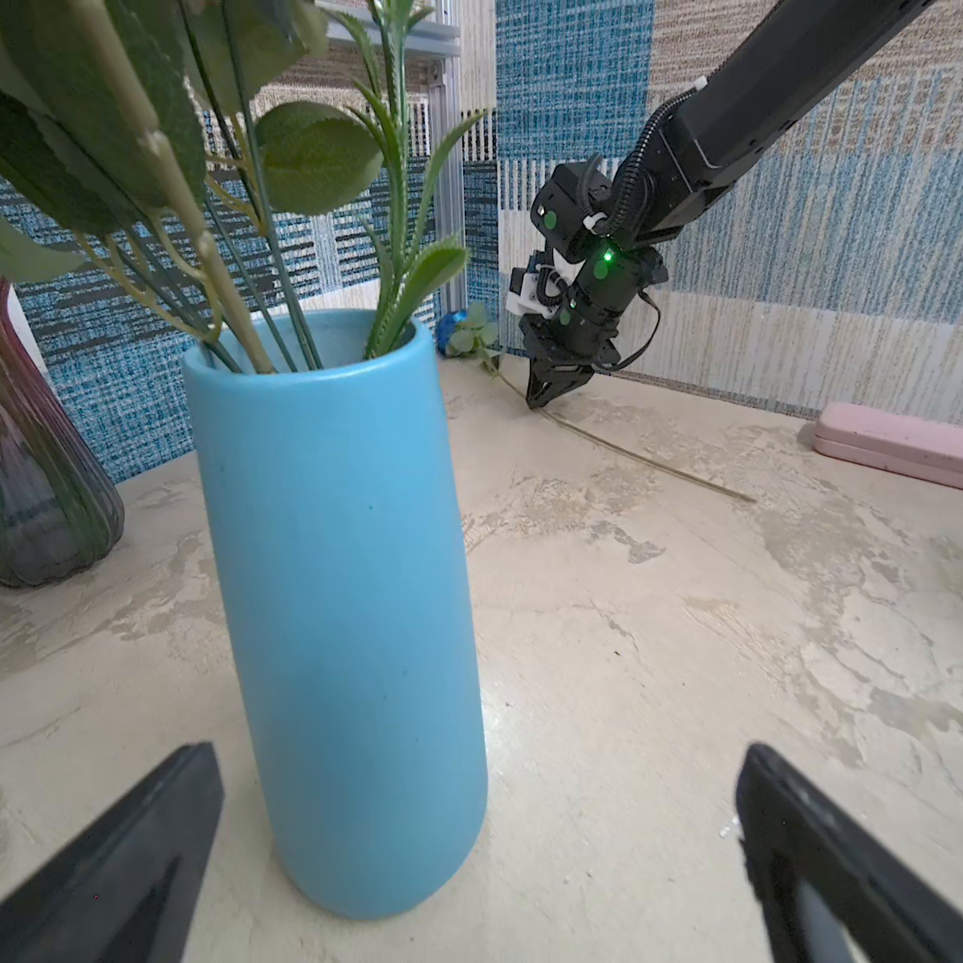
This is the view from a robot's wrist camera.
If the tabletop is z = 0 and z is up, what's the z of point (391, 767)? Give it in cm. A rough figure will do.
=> 9cm.
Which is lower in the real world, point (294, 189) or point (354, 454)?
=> Point (354, 454).
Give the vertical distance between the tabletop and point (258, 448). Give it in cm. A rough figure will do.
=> 20cm.
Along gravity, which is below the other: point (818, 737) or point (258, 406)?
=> Point (818, 737).
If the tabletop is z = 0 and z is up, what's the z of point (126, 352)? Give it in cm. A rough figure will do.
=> 10cm.
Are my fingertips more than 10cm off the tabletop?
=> Yes.
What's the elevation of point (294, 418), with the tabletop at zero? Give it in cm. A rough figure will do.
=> 21cm.
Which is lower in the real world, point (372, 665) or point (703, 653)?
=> Point (703, 653).
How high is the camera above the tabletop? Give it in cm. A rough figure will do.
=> 26cm.
